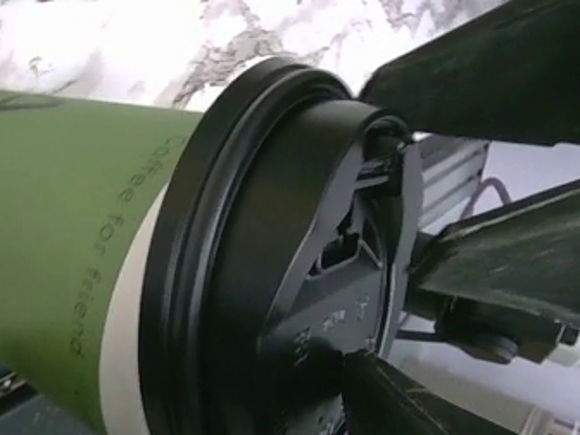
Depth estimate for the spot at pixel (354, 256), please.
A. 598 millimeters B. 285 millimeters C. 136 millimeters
C
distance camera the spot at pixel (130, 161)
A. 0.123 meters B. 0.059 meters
A
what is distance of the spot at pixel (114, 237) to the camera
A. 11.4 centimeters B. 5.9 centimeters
A
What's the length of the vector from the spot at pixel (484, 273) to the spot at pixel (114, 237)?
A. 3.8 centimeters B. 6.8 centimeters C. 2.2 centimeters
B
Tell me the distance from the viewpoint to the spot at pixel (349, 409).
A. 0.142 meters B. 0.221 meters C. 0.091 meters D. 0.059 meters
A
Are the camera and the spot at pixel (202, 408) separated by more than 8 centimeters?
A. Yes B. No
A
